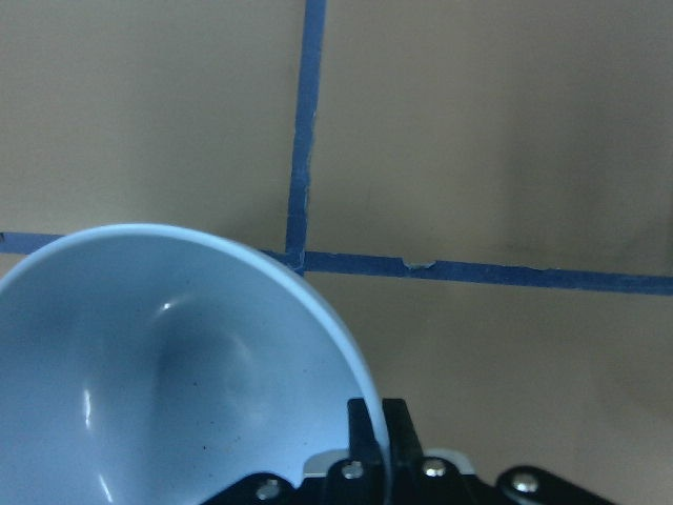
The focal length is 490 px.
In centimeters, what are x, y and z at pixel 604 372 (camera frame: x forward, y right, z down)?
(24.7, 13.4, 6.2)

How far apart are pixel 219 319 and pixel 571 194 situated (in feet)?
0.585

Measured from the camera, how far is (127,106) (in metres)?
0.224

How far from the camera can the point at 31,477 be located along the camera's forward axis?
0.563 feet

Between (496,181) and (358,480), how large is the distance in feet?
0.558

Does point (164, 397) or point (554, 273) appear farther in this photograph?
point (554, 273)

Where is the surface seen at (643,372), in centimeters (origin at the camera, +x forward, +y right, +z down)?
(24.8, 15.5, 6.2)

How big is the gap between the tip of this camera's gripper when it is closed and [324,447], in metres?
0.048

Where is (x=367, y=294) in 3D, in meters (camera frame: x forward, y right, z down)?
(0.236, 0.013, 0.021)

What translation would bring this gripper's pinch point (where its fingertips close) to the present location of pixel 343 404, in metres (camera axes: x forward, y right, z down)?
(0.032, -0.011, 0.002)

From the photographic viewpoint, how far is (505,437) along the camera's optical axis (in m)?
0.245

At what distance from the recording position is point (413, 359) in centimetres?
24.0

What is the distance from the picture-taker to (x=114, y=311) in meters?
0.188

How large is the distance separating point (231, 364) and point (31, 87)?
156 mm

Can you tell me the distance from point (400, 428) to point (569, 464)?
16.2cm

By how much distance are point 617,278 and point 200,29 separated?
0.772ft

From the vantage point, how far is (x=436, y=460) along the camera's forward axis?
116mm

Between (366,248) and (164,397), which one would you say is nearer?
(164,397)

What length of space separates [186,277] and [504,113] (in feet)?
0.544

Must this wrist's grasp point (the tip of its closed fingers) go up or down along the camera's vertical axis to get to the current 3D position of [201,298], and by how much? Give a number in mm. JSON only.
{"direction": "up", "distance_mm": 39}

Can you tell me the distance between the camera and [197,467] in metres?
0.202

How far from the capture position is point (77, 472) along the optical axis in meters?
0.183

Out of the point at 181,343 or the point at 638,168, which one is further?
the point at 638,168

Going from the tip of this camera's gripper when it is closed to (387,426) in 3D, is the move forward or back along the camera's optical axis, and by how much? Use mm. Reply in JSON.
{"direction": "back", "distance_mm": 19}

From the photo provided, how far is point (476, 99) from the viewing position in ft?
0.769
